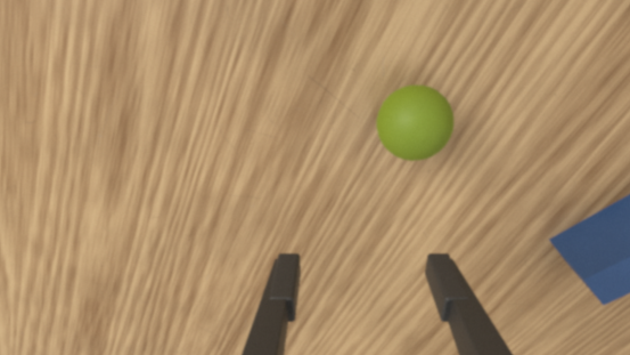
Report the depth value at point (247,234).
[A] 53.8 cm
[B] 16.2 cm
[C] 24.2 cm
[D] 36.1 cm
C
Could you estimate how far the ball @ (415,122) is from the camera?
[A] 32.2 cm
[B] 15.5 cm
B
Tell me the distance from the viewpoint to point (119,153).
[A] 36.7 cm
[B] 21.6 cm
B
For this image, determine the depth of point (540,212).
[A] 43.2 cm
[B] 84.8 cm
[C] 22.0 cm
C
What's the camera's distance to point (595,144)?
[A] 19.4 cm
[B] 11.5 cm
A
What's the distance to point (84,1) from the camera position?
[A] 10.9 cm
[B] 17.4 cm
B
